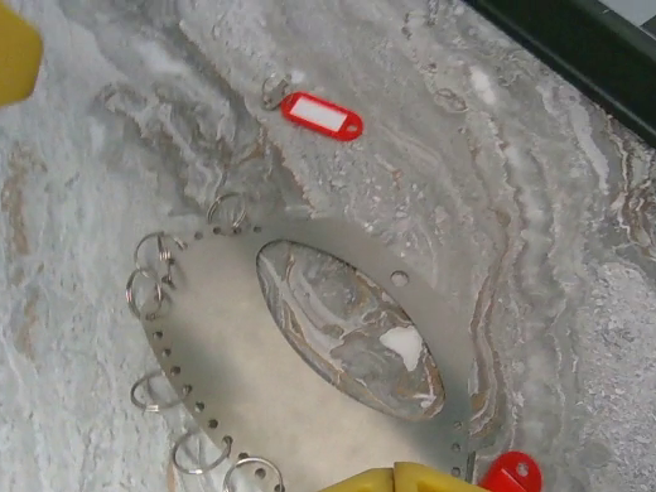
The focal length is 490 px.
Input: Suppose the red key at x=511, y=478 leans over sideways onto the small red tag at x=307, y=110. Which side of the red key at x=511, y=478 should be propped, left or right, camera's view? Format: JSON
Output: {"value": "left"}
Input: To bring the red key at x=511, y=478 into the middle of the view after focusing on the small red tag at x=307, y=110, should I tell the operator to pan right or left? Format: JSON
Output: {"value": "right"}
